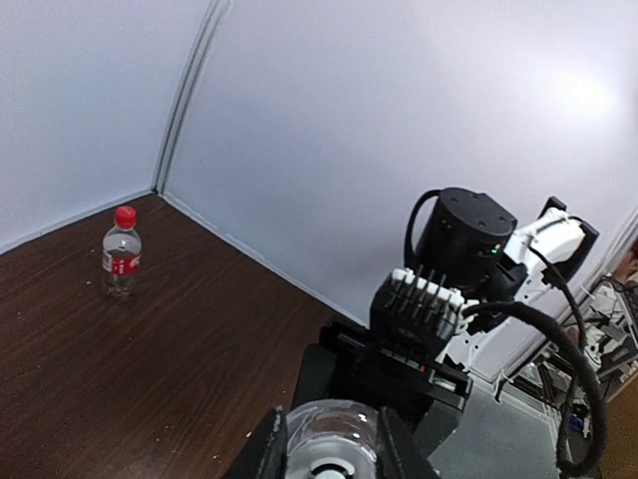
Q1. What's the remaining forward stroke to the red cap @ (125, 214)? (in m) No need to be exact.
A1. 0.33

Q2. What's the remaining forward stroke to the bottle @ (121, 243)? (in m) No need to be exact.
A2. 0.32

Q3. For alignment with the red cap @ (125, 214), what lateral step should the arm take? (in m) No need to be exact.
A3. 0.29 left

Q4. Is the bottle @ (121, 243) left or right of the robot hand?
A4. left

